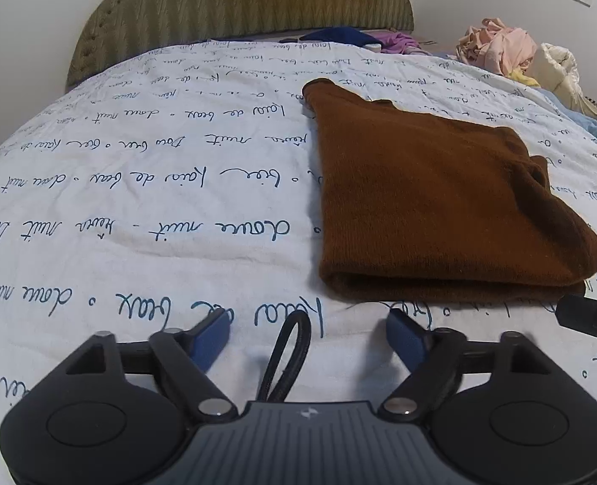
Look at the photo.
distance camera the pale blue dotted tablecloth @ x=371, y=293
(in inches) Pale blue dotted tablecloth not found.
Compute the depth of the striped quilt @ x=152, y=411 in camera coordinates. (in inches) Not in view.
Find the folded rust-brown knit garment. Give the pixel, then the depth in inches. x=434, y=198, 7.3 inches
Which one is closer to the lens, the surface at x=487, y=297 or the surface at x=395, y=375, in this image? surface at x=395, y=375
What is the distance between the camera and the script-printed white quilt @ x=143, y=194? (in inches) 9.0
